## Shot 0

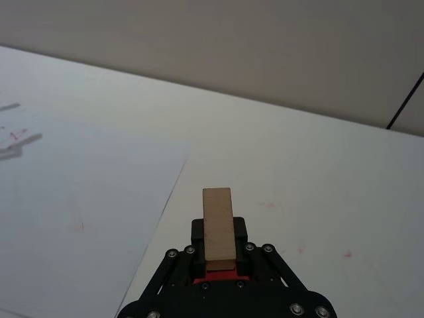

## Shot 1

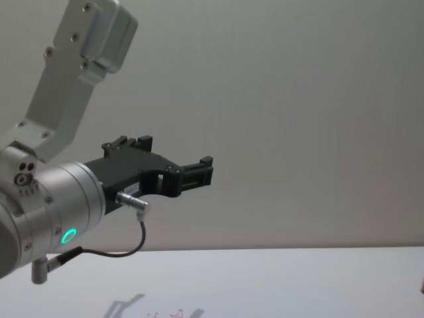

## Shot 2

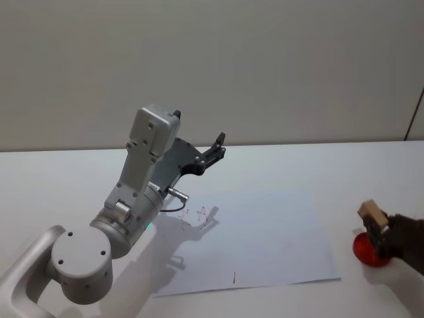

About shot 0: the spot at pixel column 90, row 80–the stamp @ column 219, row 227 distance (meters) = 0.359
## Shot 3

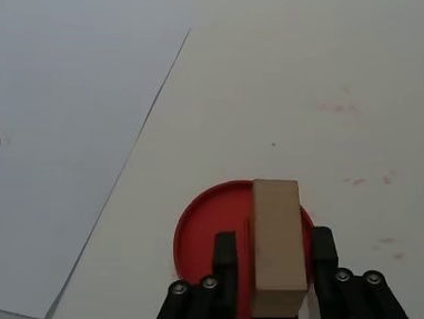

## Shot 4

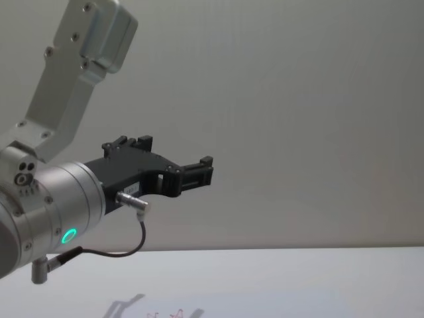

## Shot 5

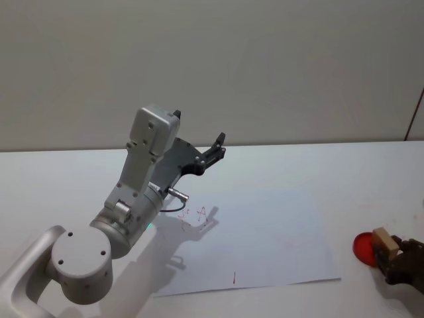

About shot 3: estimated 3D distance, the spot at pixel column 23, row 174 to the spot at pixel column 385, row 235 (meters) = 0.176
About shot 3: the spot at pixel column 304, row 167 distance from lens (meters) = 0.227
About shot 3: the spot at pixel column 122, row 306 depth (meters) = 0.187
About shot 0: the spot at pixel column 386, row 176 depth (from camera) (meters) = 0.309
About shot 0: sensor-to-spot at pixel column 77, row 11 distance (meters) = 0.386
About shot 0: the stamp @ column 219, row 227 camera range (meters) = 0.156
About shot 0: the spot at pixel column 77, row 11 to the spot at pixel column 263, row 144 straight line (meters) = 0.339
